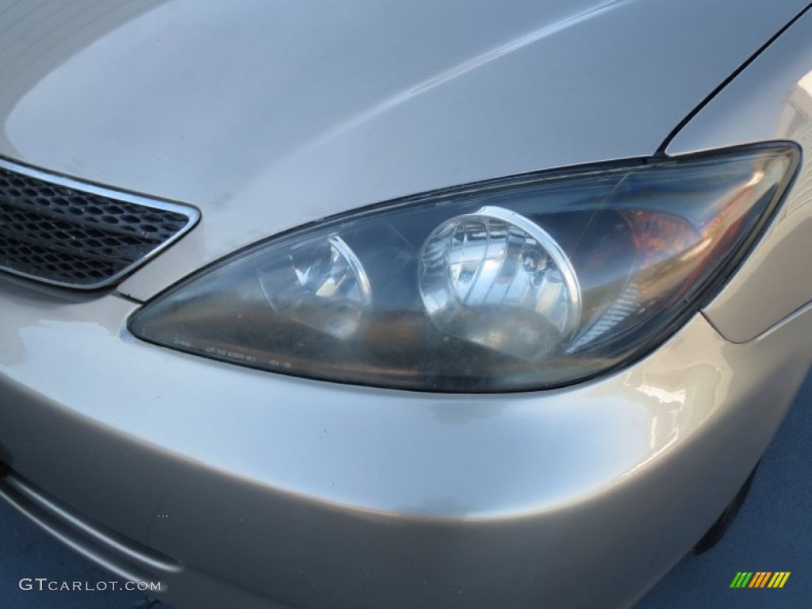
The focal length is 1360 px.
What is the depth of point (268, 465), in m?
1.102
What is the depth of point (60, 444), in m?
1.198
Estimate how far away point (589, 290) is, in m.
1.135
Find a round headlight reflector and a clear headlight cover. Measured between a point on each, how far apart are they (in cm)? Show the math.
Round headlight reflector: pixel (499, 282), depth ≈ 113.8 cm
Clear headlight cover: pixel (484, 275), depth ≈ 114.1 cm
Difference across the image ≈ 1.3 cm
Depth difference = 114.1 - 113.8 = 0.3 cm
Straight-line distance = √(difference across the image² + depth difference²) = √(1.3² + 0.3²) = 1.3 cm
